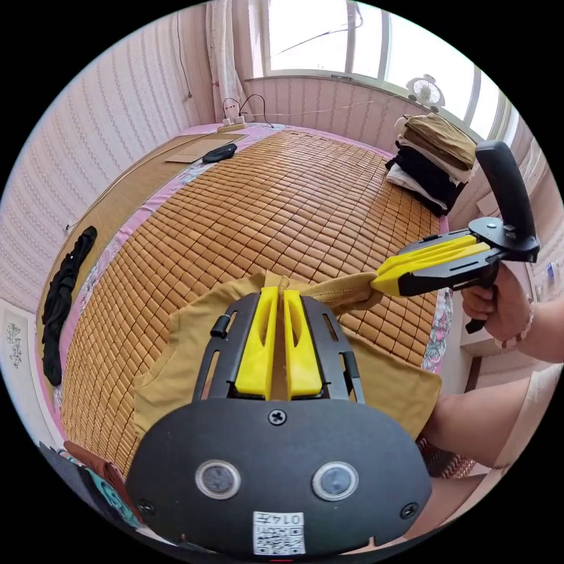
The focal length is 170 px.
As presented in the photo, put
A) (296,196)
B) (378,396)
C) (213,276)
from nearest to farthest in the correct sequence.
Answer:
(378,396) → (213,276) → (296,196)

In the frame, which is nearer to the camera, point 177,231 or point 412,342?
point 412,342

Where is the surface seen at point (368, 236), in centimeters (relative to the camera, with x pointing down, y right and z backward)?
(-13.9, 23.4, -40.7)

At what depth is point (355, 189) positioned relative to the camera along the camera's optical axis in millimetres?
496

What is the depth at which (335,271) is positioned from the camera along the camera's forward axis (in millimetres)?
365

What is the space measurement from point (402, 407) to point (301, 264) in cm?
39.9

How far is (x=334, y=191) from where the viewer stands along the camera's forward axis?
0.49m

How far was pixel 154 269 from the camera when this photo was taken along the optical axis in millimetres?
385

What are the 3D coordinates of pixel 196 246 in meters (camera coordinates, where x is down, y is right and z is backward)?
(-0.112, -0.239, -0.410)

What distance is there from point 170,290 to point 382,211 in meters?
0.67

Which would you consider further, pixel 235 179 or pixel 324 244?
pixel 235 179

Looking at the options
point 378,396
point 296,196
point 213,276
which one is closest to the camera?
point 378,396

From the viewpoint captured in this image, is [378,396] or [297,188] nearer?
[378,396]

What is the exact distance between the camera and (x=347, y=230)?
16.37 inches

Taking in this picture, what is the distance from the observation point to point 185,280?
0.37 metres

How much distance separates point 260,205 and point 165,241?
32.0 cm

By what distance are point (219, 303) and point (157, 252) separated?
0.29 m

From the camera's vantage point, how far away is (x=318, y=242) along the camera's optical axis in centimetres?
40.3

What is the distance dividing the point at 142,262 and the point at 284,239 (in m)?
0.44

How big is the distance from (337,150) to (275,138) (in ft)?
1.21

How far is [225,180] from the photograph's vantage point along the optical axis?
0.54 meters

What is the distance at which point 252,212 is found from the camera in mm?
454

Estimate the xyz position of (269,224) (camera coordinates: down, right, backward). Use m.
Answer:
(-0.170, -0.039, -0.430)
